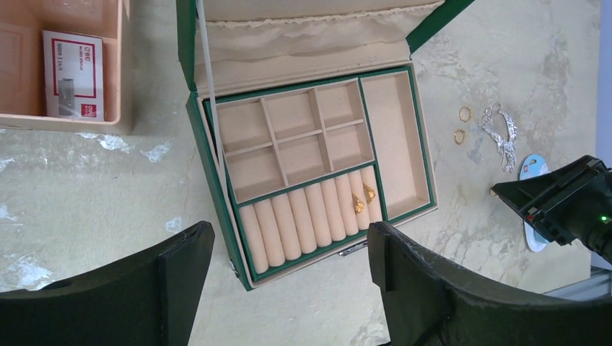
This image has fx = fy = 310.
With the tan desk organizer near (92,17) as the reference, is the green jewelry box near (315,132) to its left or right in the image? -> Right.
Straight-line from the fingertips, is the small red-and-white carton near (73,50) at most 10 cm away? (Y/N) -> N.
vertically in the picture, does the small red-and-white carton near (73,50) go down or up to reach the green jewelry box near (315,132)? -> Down.
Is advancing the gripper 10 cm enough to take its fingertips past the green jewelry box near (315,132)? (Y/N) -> N.
